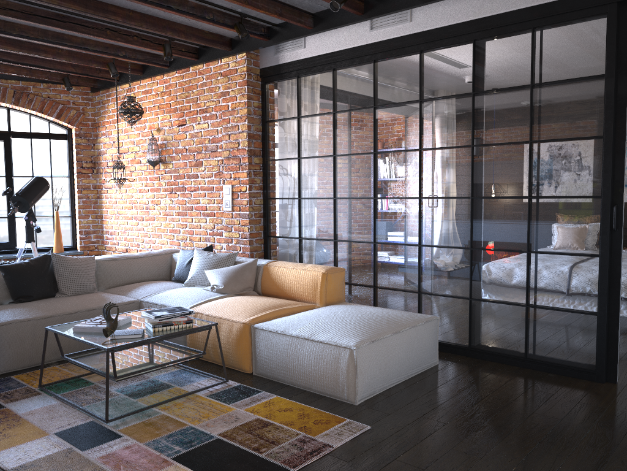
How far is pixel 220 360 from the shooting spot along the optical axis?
12.8 feet

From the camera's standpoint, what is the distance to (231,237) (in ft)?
17.9

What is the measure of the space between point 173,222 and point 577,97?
424 centimetres

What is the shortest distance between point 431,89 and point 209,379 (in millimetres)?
2667

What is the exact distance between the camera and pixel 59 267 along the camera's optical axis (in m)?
4.51

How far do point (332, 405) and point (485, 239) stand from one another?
169cm

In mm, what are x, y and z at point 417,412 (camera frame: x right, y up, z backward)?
(585, -970, -3042)

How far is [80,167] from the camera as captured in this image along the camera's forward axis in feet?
23.1

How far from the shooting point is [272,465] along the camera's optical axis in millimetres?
2441

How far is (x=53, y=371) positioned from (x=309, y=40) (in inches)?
134

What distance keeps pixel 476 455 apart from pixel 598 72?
8.01 ft

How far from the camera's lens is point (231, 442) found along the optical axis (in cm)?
267

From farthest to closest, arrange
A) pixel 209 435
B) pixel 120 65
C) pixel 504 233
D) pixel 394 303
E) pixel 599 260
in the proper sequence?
1. pixel 120 65
2. pixel 394 303
3. pixel 504 233
4. pixel 599 260
5. pixel 209 435

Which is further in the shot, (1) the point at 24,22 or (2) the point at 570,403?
(1) the point at 24,22

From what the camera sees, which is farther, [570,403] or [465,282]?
[465,282]

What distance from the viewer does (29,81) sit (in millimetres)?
6652

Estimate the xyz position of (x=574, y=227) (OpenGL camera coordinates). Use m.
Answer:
(1.70, 0.08, -3.54)

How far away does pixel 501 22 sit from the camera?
374 cm

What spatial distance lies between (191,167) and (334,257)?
2003 mm

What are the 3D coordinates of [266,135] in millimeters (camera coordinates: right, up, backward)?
(-465, 1016, -5322)

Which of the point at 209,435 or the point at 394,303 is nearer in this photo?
the point at 209,435

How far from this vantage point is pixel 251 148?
5.26m

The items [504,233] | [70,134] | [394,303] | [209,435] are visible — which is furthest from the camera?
[70,134]
